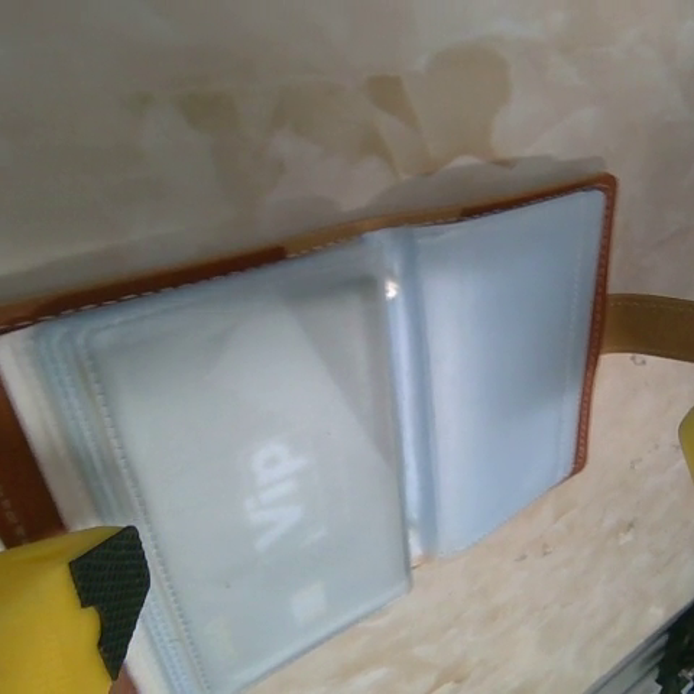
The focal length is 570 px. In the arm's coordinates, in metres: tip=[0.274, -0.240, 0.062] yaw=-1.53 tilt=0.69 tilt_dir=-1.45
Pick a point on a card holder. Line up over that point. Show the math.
Card holder: pixel (317, 412)
Going straight down, the gripper lands at: (310, 458)
Gap right in the image ≈ 0.003 m
Gap up in the image ≈ 0.010 m
Image right, in the arm's axes = (cos(yaw), sin(yaw)) = (cos(-1.53), sin(-1.53)) = (0.041, -0.999)
Image up, in the arm's axes = (-sin(yaw), cos(yaw)) = (0.999, 0.041)
Move = gap right × image right + gap up × image up = 0.003 × (0.041, -0.999) + 0.010 × (0.999, 0.041) = (0.010, -0.003) m
New position = tip + move = (0.274, -0.240) + (0.010, -0.003) = (0.284, -0.243) m
Distance to move = √(0.010² + (-0.003)²) = 0.010 m
Lined up to begin with (within 0.02 m)? 0.010 < 0.02, so yes
